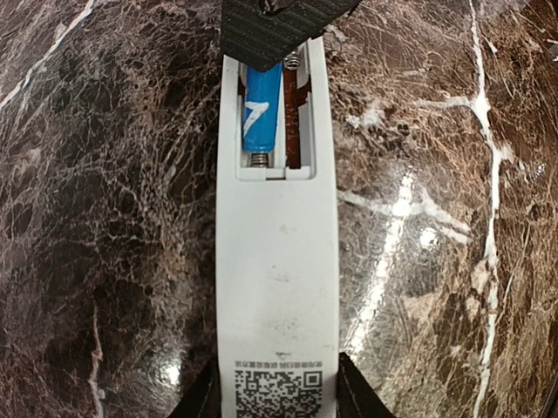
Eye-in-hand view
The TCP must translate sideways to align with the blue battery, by 5 mm to the left.
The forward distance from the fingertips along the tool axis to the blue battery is 32 mm.
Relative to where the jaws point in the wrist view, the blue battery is 87 mm up.
